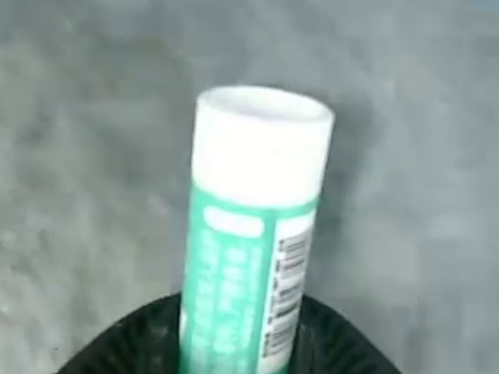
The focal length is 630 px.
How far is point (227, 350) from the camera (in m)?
0.108
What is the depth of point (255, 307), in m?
0.105
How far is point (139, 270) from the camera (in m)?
0.124
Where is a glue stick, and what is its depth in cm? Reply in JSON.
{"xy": [262, 138], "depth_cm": 9.4}
